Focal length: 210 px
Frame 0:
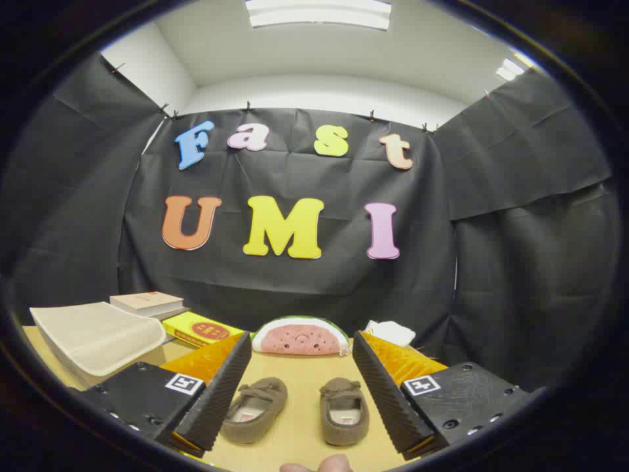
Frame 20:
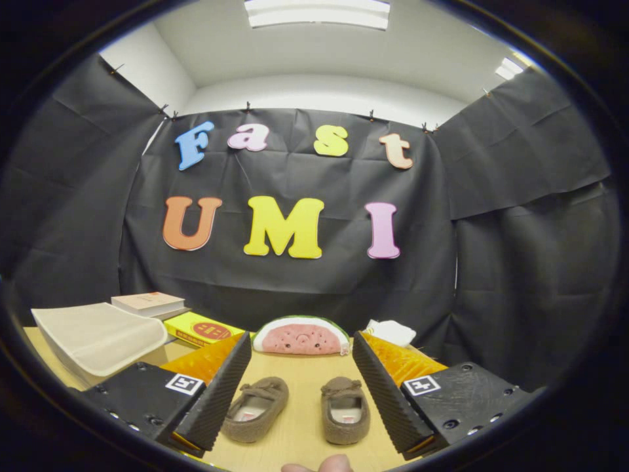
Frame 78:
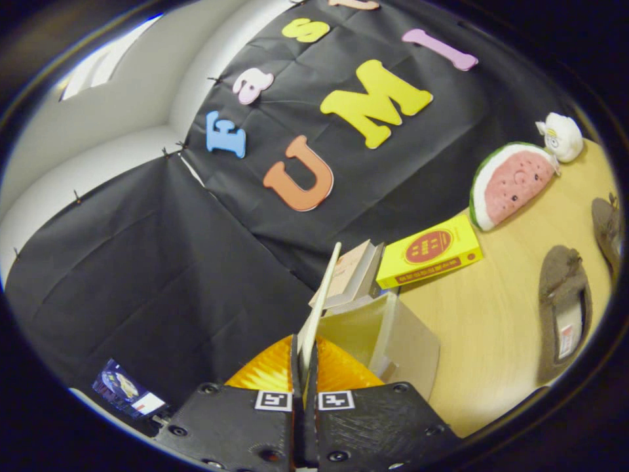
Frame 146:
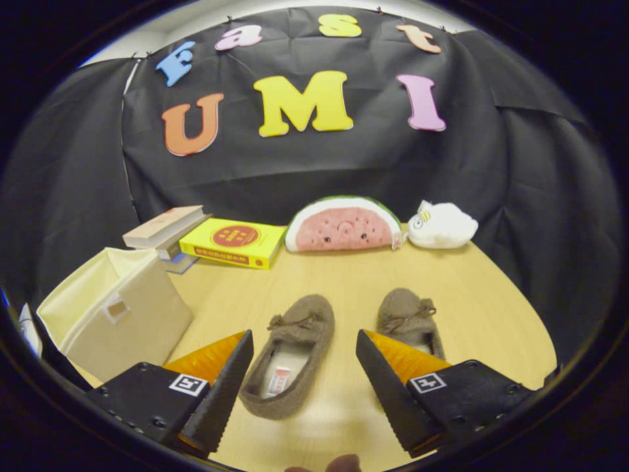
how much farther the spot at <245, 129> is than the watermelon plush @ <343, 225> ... 8 inches
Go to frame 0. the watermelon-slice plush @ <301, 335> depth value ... 22 inches
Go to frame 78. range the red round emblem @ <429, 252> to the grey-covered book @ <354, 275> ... 9 inches
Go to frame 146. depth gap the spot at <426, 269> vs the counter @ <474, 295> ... 4 inches
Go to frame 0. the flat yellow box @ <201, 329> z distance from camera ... 21 inches
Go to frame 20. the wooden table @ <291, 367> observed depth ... 18 inches
